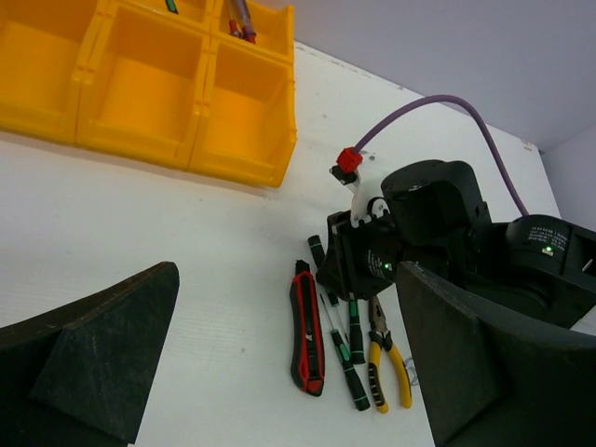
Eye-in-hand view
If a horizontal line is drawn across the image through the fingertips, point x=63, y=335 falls below it.
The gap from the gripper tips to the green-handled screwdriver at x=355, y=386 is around 0.338 m.
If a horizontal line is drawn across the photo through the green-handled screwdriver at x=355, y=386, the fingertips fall above it.
